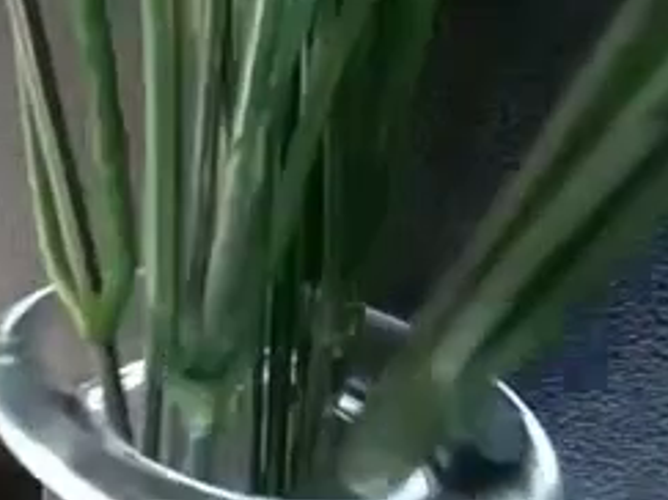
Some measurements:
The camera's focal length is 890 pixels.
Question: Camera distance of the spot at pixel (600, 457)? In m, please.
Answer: 0.096 m.

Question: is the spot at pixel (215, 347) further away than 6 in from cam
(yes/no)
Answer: No.

